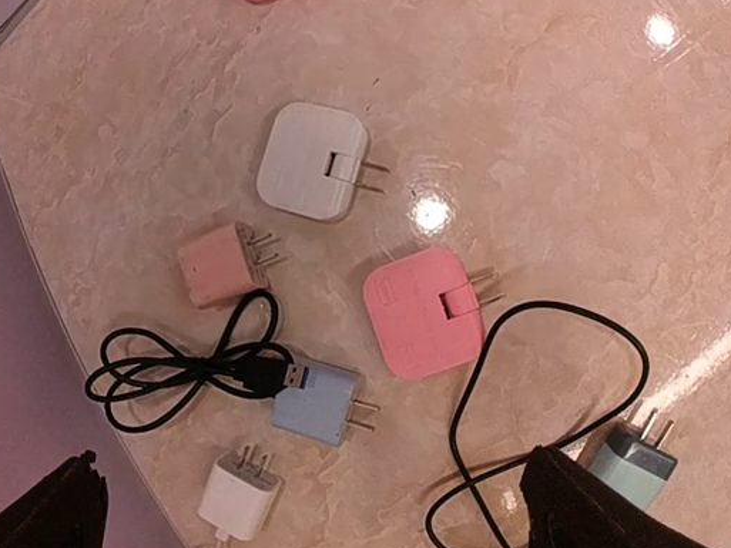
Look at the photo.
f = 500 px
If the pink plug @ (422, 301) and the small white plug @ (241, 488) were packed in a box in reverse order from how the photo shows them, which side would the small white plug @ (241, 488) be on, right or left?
right

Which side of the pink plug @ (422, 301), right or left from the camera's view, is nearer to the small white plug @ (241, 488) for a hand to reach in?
left

